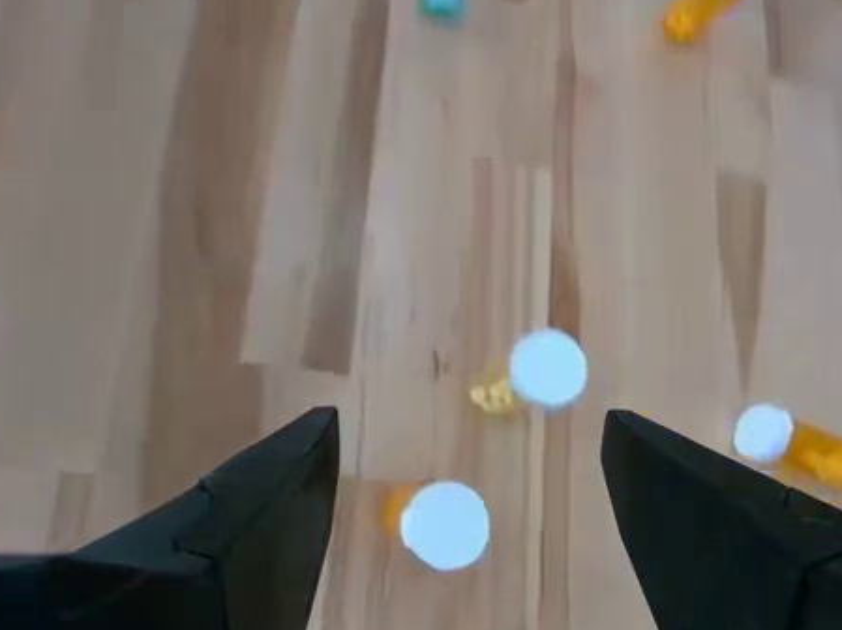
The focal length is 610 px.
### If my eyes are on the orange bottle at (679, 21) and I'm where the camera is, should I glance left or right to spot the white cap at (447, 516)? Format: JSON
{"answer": "left"}

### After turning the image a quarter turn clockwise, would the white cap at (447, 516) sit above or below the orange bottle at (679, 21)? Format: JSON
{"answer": "above"}

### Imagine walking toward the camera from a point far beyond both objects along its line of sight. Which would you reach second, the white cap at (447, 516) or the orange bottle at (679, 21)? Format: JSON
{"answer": "the white cap"}

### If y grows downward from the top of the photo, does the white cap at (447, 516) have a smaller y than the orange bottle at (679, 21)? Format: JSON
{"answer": "no"}

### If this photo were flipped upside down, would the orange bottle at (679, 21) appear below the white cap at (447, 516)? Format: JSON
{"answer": "yes"}

